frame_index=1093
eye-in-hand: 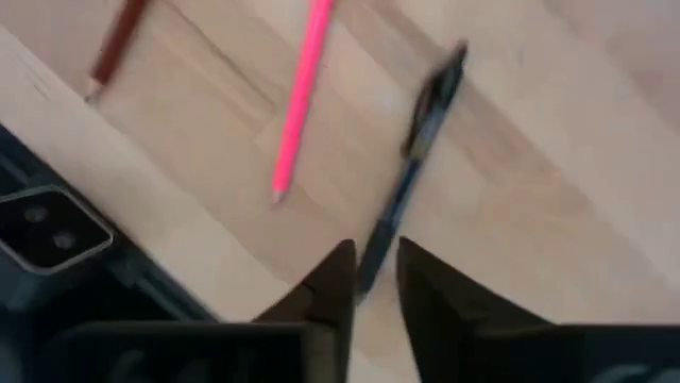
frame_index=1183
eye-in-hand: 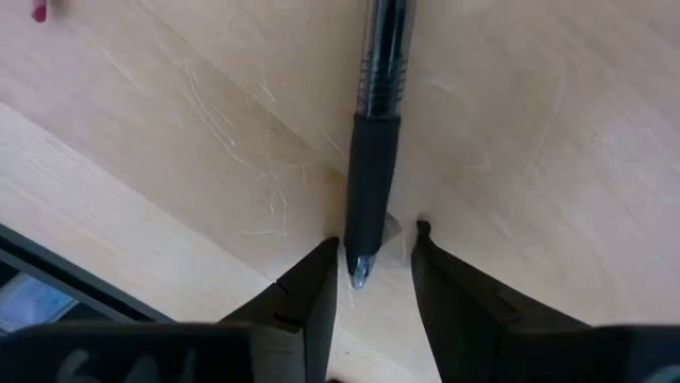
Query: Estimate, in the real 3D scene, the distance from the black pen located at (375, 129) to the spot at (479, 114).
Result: 2.6 cm
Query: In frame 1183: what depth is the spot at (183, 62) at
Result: 8.7 cm
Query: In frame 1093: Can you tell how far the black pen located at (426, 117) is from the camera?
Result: 15.7 cm
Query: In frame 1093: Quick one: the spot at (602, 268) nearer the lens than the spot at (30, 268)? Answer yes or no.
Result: No
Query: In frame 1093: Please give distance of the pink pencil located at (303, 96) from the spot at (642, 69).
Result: 14.7 cm
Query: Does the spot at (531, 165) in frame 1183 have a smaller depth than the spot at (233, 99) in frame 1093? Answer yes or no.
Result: Yes
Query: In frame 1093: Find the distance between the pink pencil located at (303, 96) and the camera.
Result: 16.0 cm
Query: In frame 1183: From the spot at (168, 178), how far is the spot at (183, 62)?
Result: 3.4 cm
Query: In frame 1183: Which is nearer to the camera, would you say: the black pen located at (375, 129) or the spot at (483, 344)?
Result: The spot at (483, 344)
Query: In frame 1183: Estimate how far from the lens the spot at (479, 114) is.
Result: 8.5 cm
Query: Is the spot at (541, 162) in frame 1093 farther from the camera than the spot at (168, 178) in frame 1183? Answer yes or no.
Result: Yes
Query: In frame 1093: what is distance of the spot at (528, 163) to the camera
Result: 15.8 cm
